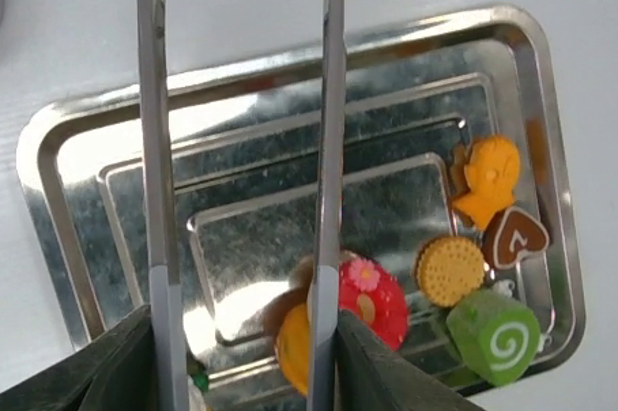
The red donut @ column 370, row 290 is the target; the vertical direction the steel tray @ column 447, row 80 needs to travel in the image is down.
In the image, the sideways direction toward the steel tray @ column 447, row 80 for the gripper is right.
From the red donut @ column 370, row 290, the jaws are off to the left as seen in the photo.
